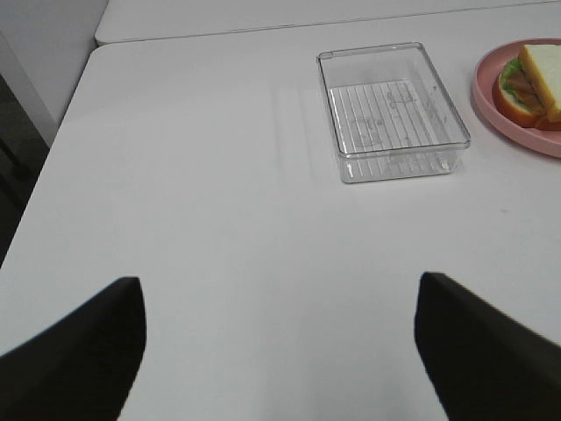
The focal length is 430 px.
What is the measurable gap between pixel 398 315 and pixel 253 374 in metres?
0.130

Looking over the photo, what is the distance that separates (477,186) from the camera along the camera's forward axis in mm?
456

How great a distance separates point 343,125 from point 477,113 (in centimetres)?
16.3

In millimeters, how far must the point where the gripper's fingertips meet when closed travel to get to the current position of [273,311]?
268

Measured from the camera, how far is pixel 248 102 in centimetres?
57.2

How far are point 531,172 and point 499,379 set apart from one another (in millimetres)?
449

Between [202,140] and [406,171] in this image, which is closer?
[406,171]

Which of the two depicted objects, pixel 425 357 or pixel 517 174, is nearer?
pixel 425 357

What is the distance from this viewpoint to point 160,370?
1.152 ft

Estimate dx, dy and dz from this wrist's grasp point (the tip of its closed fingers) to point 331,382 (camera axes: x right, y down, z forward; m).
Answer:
(0.041, 0.116, 0.216)

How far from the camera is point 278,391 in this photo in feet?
1.100

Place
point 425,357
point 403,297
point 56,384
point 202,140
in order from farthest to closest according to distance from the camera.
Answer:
point 202,140, point 403,297, point 425,357, point 56,384

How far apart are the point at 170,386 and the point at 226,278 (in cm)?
10.1

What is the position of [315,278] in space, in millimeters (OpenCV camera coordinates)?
(33, 80, 397)

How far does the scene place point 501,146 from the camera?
0.492 meters

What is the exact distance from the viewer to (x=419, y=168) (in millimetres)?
459

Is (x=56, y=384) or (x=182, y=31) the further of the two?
(x=182, y=31)

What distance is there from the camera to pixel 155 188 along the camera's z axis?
1.582 ft

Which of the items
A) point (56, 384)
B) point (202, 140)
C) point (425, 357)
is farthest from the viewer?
point (202, 140)

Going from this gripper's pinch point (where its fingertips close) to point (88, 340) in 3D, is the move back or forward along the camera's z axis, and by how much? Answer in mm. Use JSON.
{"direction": "back", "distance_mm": 33}

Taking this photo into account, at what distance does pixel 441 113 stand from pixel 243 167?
23.2cm

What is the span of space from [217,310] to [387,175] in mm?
225

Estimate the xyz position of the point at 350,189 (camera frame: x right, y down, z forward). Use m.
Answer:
(0.076, -0.002, 0.464)

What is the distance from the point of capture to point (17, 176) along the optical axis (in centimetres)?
166.1

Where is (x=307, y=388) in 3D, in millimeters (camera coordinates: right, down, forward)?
(22, 151, 335)

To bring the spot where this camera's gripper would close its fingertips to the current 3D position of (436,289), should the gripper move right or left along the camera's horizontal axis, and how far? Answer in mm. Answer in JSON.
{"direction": "right", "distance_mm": 39}

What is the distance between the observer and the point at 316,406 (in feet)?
1.071
